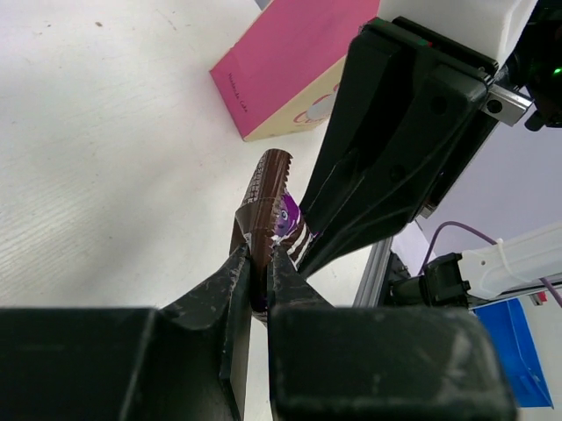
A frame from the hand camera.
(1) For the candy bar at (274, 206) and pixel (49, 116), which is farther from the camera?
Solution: Looks like pixel (49, 116).
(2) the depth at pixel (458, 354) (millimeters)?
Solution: The depth is 31 mm.
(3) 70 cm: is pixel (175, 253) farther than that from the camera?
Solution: no
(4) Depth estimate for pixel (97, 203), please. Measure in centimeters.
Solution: It's roughly 29.5 cm from the lens.
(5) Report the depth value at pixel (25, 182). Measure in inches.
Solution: About 10.2 in from the camera.
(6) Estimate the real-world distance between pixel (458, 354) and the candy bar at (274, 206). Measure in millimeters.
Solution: It's about 107 mm.
